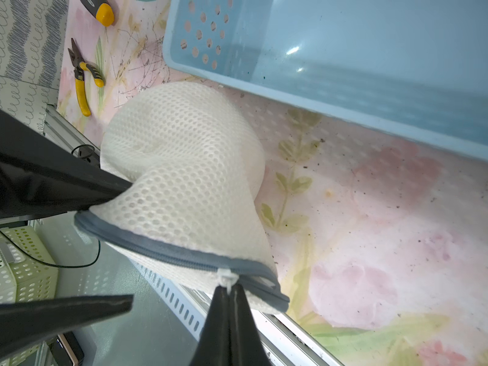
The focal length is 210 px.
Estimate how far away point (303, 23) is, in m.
0.20
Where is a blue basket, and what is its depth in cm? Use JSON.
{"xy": [413, 69], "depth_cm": 16.2}
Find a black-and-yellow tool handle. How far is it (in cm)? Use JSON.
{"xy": [80, 83], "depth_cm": 41.9}
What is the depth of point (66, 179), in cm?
9.4
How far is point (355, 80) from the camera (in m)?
0.18
